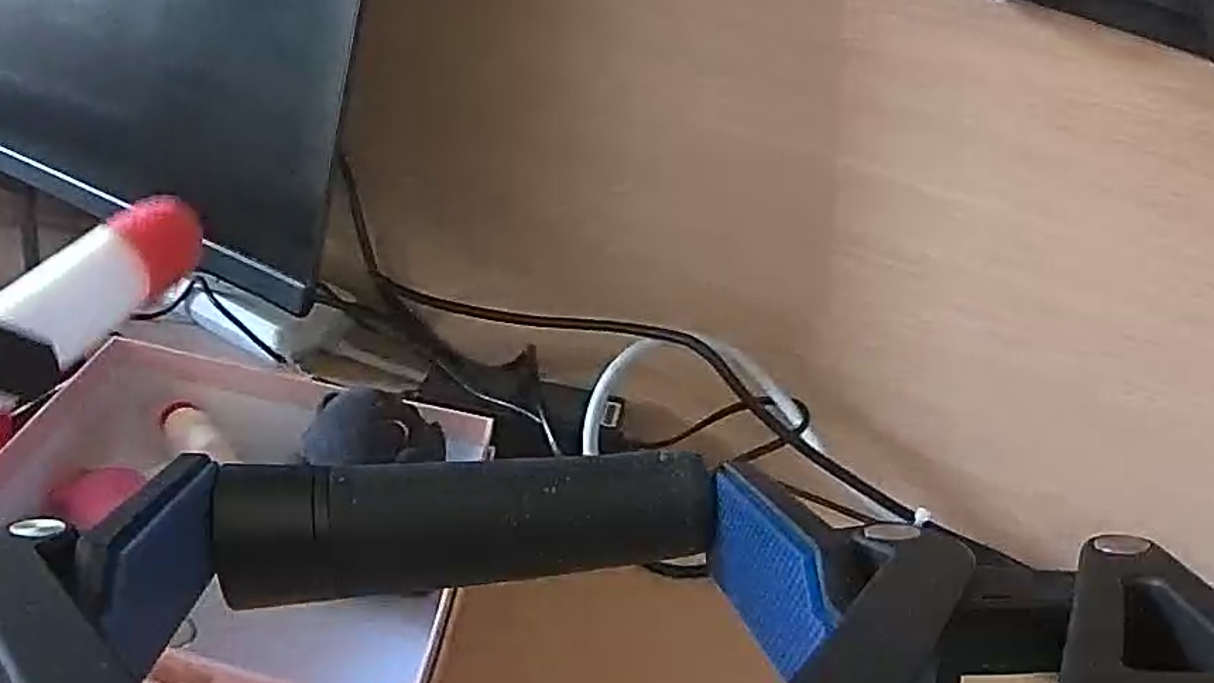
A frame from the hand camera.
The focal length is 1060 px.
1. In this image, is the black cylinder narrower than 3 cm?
Yep
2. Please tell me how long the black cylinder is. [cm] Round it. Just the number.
6
